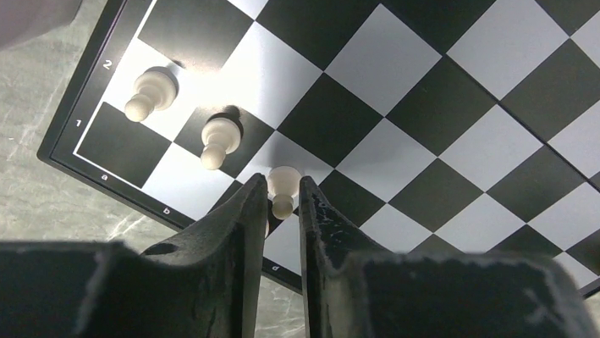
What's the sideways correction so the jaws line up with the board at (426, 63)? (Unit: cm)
5.4 centimeters right

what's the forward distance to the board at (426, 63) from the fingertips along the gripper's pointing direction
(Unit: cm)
2.8 centimeters

